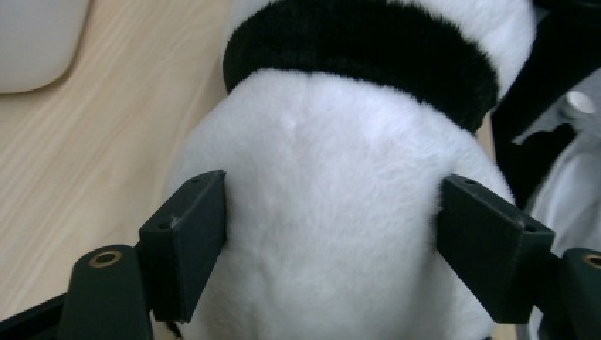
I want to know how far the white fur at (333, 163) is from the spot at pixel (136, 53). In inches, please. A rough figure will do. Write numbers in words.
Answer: Eight inches
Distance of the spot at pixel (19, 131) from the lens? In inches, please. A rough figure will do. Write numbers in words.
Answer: Seven inches
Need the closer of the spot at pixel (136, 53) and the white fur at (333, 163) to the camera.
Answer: The white fur at (333, 163)
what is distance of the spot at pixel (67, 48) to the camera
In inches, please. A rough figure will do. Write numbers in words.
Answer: Eight inches
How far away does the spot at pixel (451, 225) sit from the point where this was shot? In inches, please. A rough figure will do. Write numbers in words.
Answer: Three inches
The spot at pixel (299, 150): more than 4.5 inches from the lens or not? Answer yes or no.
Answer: No
